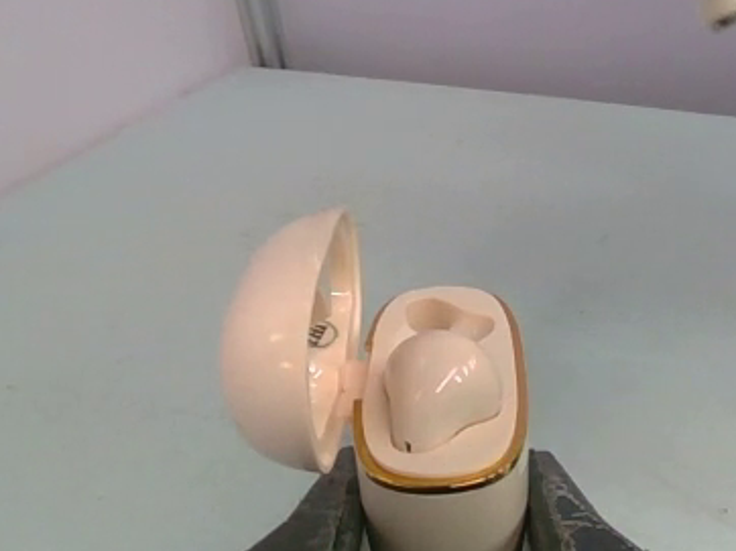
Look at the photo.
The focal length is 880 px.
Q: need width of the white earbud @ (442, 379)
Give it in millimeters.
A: roughly 14 mm
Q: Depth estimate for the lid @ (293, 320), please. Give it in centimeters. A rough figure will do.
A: 10 cm or so.
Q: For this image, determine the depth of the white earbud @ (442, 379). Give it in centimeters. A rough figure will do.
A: That's 11 cm.
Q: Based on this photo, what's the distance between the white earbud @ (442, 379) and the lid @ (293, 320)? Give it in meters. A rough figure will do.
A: I get 0.02 m.
